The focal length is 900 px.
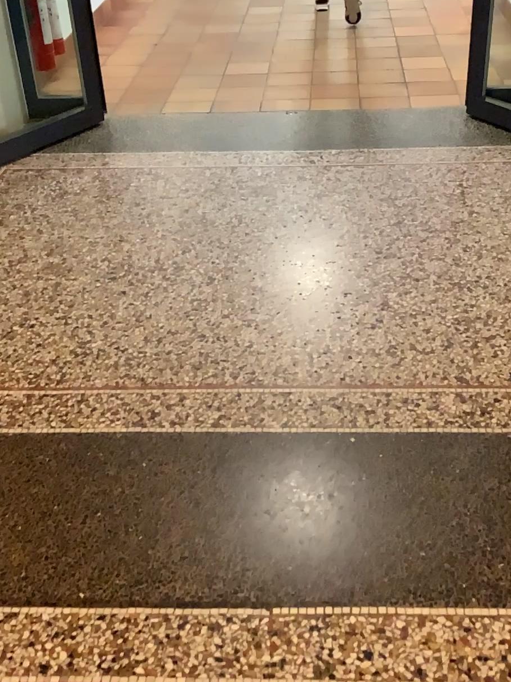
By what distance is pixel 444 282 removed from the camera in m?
2.91

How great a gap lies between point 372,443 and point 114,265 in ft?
4.21

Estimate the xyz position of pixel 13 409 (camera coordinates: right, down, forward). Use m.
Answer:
(-0.65, 0.18, 2.45)

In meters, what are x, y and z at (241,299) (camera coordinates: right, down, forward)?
(-0.04, -0.13, 2.89)

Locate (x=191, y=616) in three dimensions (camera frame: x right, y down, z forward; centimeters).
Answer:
(-13, 54, 180)

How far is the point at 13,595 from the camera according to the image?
1879 mm

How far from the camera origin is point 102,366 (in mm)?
2595

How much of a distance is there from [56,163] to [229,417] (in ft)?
6.82

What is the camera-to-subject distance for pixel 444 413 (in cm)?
233

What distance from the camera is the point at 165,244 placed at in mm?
3249

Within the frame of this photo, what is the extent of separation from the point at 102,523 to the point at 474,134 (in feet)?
9.07

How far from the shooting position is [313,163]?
12.6 feet

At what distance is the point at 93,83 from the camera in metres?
4.19

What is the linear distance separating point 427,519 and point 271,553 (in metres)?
0.36

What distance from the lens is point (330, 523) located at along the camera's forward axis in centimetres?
202

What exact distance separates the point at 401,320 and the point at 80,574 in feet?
4.16

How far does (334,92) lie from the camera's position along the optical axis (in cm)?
460
